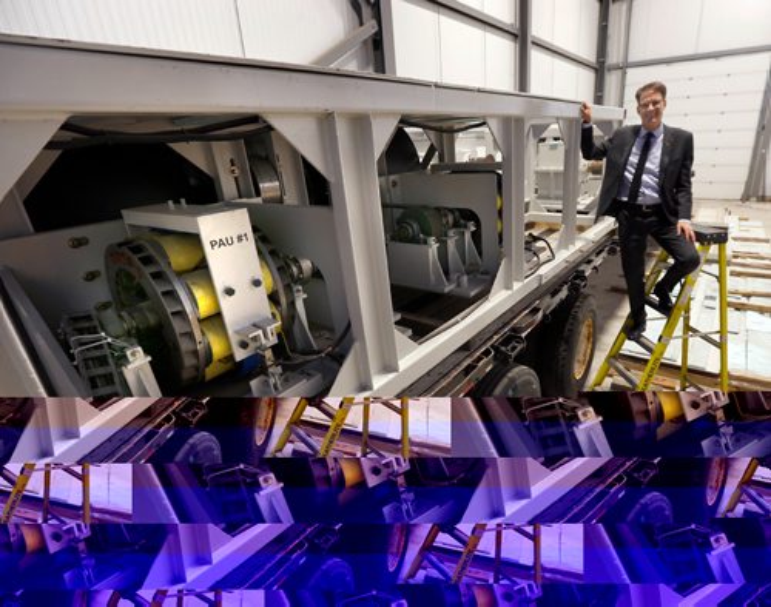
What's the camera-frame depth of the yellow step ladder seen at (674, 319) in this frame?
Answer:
3.36m.
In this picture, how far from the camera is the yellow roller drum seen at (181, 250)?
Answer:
2.43m.
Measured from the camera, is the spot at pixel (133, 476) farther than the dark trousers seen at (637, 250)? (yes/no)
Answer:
No.
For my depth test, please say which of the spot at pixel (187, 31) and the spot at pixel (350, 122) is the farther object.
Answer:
The spot at pixel (187, 31).
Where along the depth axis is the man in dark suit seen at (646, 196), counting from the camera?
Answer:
3.79m.
